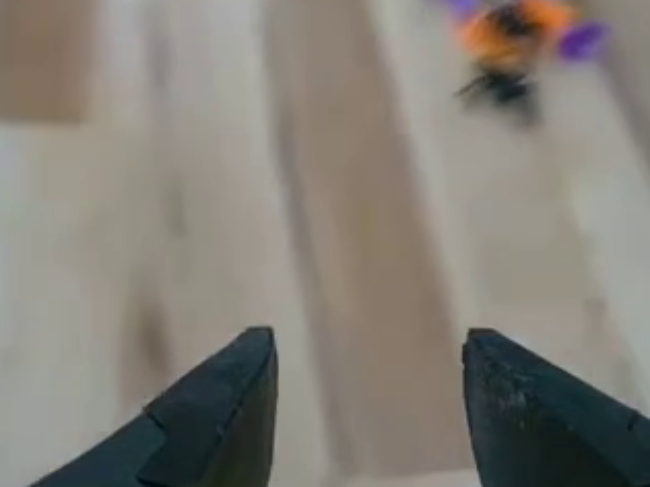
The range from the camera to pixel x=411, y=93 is 230 mm.
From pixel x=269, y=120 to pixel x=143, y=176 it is 45 mm.
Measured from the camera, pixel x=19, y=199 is 173 mm away.
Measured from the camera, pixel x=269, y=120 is 208 mm away.
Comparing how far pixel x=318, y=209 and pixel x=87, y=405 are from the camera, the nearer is pixel x=87, y=405.
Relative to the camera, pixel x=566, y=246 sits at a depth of 208 mm.
